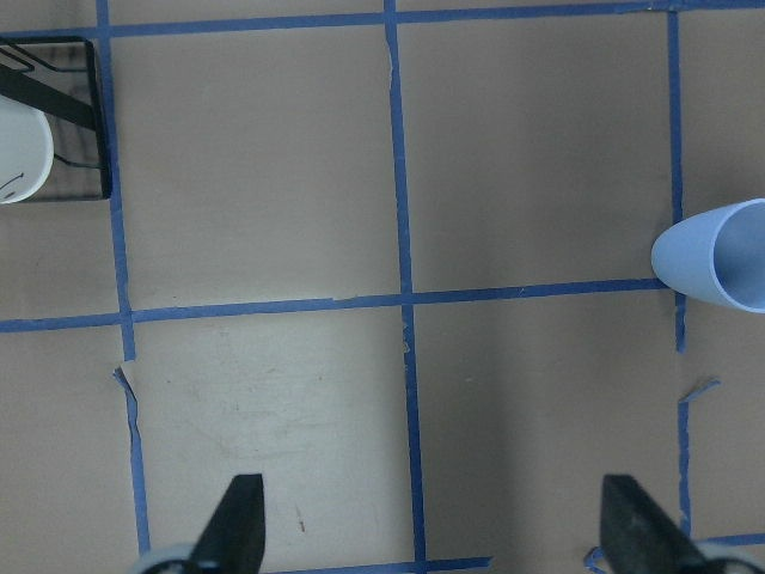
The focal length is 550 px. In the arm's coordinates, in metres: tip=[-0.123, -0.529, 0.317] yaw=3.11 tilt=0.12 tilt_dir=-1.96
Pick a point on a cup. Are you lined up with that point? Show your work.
Cup: pixel (708, 256)
Going straight down, the gripper lands at: (388, 353)
Offset right in the picture ≈ 0.221 m
Offset up in the picture ≈ 0.075 m
Picture right, in the arm's axes = (cos(yaw), sin(yaw)) = (cos(3.11), sin(3.11)) = (-1.000, 0.032)
Picture up, in the arm's axes = (-sin(yaw), cos(yaw)) = (-0.032, -1.000)
Move = offset right × picture right + offset up × picture up = 0.221 × (-1.000, 0.032) + 0.075 × (-0.032, -1.000) = (-0.223, -0.068) m
Target = tip + move = (-0.123, -0.529) + (-0.223, -0.068) = (-0.346, -0.597) m
Length of the move = √((-0.223)² + (-0.068)²) = 0.233 m
Lined up (within 0.02 m)? 0.233 ≥ 0.02, so no
